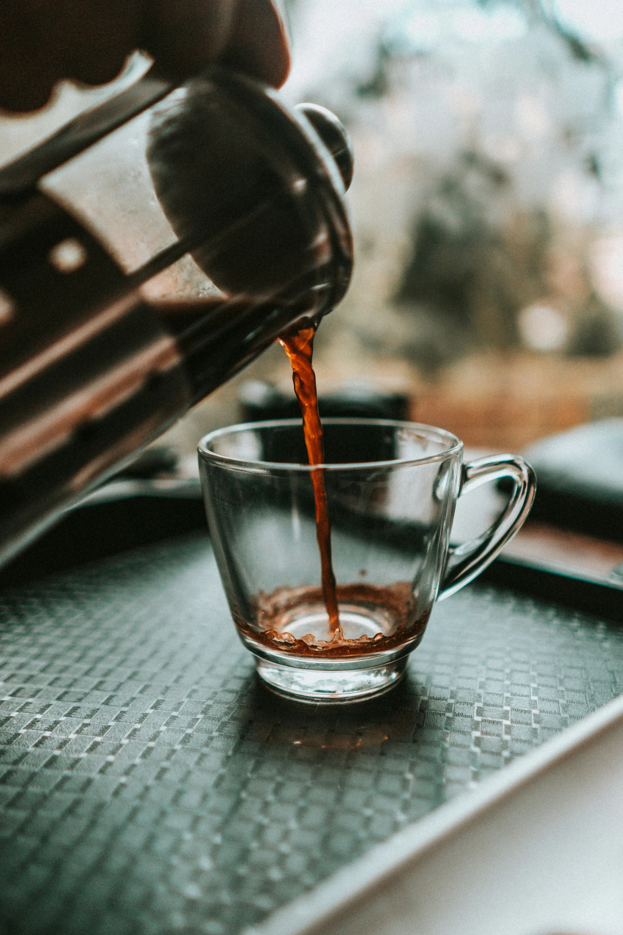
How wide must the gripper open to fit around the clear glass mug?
about 8.4 centimeters

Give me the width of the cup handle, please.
about 2.1 centimeters

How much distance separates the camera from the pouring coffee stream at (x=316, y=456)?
about 31.7 centimeters

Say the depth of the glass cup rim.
about 28.8 centimeters

